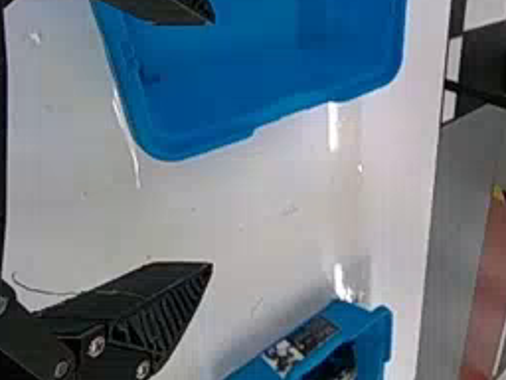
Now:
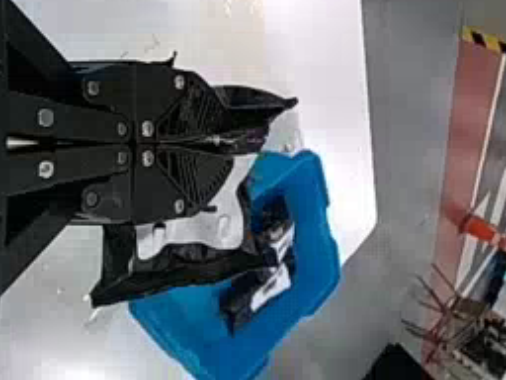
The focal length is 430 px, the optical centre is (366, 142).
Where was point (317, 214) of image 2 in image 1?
[376, 365]
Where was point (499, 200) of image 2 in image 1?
out of view
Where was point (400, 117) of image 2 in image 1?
[428, 266]
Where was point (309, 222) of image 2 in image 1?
[369, 373]
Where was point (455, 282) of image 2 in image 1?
out of view
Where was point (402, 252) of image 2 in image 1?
out of view
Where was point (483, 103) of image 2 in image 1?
out of view
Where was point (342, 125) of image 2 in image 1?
[403, 281]
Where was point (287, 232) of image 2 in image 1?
out of view
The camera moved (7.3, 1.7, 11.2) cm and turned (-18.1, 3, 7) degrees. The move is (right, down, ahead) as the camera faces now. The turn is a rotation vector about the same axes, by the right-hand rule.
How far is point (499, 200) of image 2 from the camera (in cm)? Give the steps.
Same point in image 1: out of view, so can't triangulate
Estimated depth ≈ 612.9 cm
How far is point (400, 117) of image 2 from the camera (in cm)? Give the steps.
Same point in image 1: (428, 266)
Lens distortion: small
Corrected for the turn = (428, 266) rotated by (18.1, -3, -7) degrees = (409, 120)
Shift in x = 409 − 400 = 9 px, too small to triangulate
Estimated depth ≈ 259.1 cm
